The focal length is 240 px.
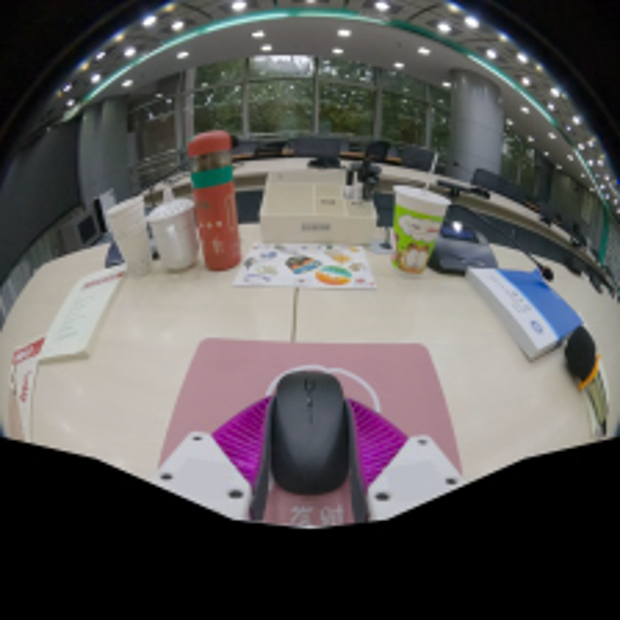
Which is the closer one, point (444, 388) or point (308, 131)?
point (444, 388)

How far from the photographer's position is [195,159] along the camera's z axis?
0.267 meters

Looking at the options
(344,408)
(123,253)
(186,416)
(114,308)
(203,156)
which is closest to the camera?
(344,408)

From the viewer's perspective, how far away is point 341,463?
125mm

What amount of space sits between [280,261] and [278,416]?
0.992ft

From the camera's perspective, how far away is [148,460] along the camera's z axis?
0.143 meters

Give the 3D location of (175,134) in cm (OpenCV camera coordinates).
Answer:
(-280.3, -364.2, 338.0)

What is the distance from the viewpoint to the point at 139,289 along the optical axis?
34.2 cm

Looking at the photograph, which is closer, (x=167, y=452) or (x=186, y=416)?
(x=167, y=452)

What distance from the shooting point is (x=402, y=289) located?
1.143 feet

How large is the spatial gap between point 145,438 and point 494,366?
393mm

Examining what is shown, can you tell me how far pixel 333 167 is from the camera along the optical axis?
132.4cm

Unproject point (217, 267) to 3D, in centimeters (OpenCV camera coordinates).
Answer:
(-15.3, -6.9, 37.4)

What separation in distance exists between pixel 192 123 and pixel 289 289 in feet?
17.823

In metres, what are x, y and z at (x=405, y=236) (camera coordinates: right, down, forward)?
(0.142, -0.109, 0.332)

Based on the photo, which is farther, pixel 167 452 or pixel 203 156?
pixel 203 156

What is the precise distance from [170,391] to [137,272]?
0.295m

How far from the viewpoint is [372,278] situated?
0.365 metres

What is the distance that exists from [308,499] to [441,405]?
0.494ft

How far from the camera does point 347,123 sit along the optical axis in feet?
12.446

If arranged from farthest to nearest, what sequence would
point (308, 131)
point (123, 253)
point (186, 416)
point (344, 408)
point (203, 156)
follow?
point (308, 131), point (123, 253), point (203, 156), point (186, 416), point (344, 408)

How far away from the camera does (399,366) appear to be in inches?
9.35

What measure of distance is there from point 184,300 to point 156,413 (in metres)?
0.181
